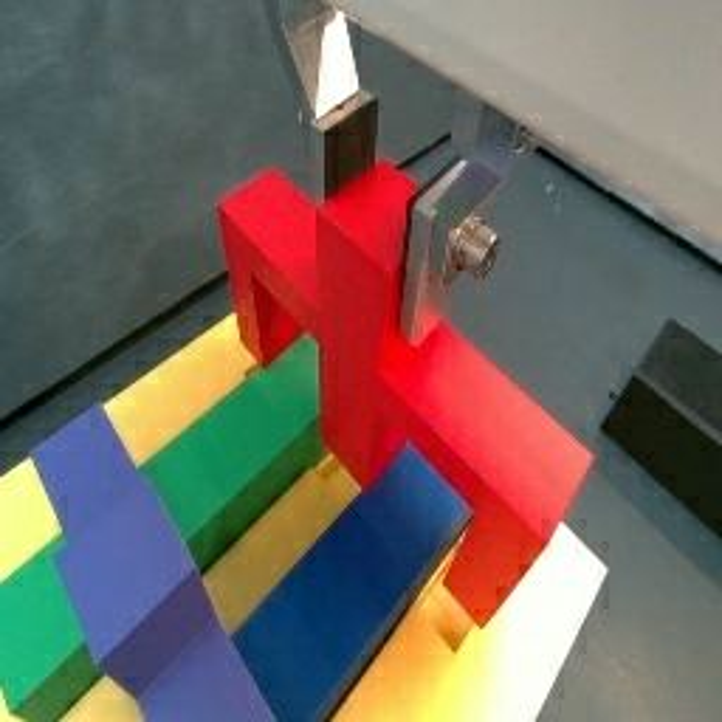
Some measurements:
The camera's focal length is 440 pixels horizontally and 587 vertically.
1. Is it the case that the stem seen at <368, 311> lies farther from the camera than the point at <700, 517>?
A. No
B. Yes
A
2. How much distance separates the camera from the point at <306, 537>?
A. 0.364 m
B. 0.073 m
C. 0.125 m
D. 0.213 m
D
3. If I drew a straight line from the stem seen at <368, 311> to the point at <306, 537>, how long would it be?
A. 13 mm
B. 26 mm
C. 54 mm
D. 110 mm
D
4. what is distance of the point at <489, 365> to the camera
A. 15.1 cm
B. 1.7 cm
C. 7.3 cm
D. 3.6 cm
A
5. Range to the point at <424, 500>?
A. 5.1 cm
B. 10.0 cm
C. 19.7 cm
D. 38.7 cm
C
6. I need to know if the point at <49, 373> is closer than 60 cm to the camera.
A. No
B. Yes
B
